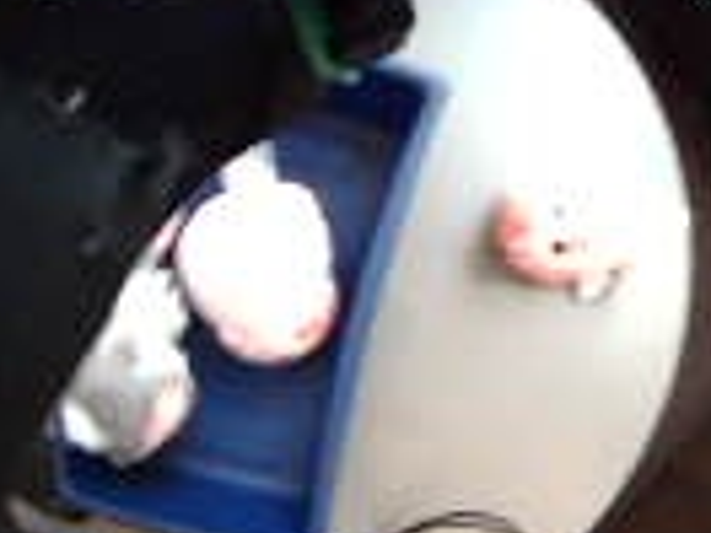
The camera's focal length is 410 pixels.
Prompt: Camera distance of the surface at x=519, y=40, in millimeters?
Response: 453 mm

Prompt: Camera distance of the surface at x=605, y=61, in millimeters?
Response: 447 mm

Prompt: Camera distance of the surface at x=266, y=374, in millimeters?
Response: 395 mm

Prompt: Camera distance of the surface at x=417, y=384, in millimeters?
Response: 399 mm

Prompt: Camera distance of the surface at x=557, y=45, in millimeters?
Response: 452 mm

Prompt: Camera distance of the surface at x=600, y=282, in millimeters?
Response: 394 mm

